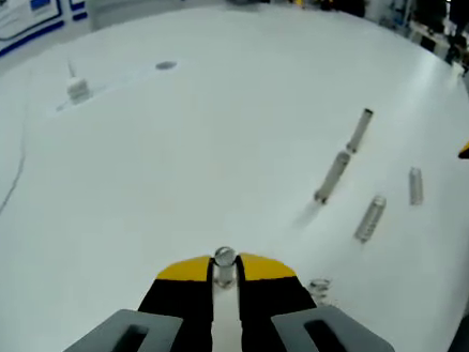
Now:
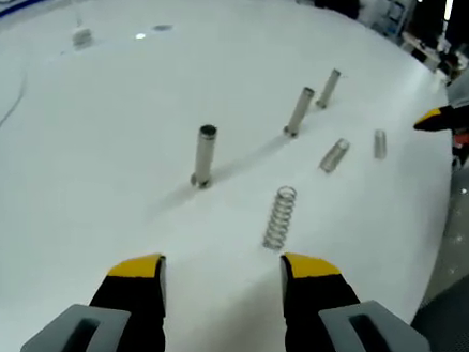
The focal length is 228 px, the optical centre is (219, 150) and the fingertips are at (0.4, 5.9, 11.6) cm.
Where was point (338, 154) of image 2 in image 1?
[376, 215]
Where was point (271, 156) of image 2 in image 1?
[301, 233]
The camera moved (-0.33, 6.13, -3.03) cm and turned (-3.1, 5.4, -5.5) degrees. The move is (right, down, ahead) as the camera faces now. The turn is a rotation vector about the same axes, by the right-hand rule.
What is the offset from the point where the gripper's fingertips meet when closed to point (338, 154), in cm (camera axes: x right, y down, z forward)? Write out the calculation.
In image 1: (376, 215)
Lens distortion: too large to triangulate
Estimated depth ≈ 22.2 cm
Right of the camera ≈ 12.9 cm
Down from the camera ≈ 0.4 cm
Offset = (right, down, depth) − fingertips = (12.9, 0.4, 22.2) − (0.4, 5.9, 11.6) = (12.5, -5.5, 10.6) cm
Between the fingers? no
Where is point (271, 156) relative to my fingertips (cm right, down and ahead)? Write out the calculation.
In image 1: (301, 233)
Lens distortion: too large to triangulate
Estimated depth ≈ 21.6 cm
Right of the camera = (x − centre x) × depth ÷ focal length = (271 − 219) × 21.6 ÷ 228 = 4.9 cm
Down from the camera = (y − centre y) × depth ÷ focal length = (156 − 150) × 21.6 ÷ 228 = 0.6 cm
Offset = (right, down, depth) − fingertips = (4.9, 0.6, 21.6) − (0.4, 5.9, 11.6) = (4.5, -5.3, 10.0) cm
Between the fingers? no
